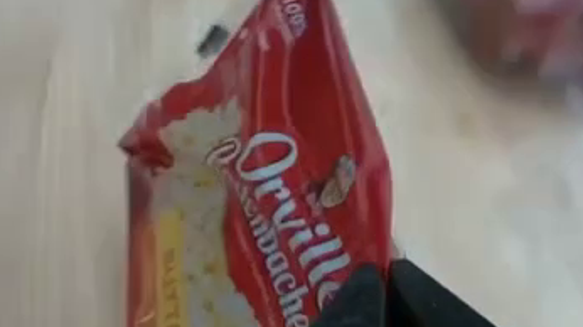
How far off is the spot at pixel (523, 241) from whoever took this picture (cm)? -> approx. 30.4 cm
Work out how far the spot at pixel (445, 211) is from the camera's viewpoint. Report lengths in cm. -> approx. 29.5 cm
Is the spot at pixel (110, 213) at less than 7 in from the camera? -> no
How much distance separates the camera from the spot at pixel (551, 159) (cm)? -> approx. 37.4 cm
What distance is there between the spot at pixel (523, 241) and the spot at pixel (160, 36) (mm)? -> approx. 234 mm
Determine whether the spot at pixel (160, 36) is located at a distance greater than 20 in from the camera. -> no
